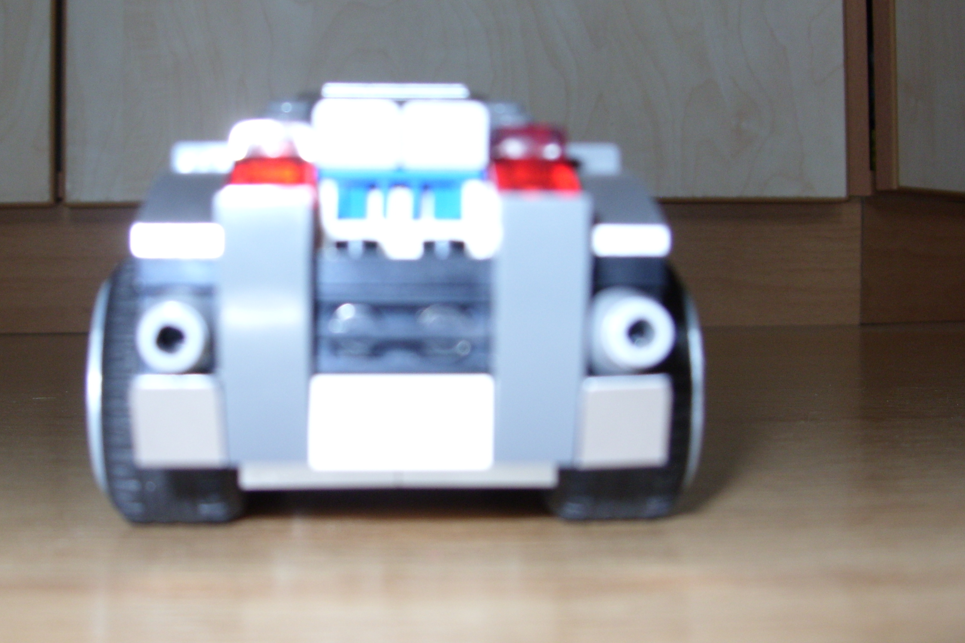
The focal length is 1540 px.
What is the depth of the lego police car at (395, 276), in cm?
20.6
